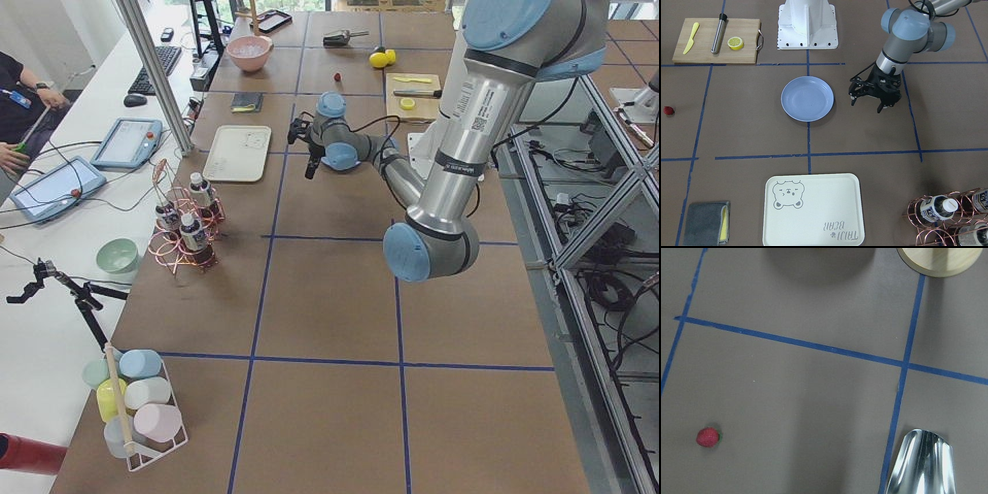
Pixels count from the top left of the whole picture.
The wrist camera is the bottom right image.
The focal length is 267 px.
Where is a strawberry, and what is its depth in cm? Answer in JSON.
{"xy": [708, 437], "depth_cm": 41.9}
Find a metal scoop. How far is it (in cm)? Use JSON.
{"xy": [921, 462], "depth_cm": 39.3}
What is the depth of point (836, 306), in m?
0.462
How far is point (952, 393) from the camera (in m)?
0.424
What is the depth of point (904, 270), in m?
0.462
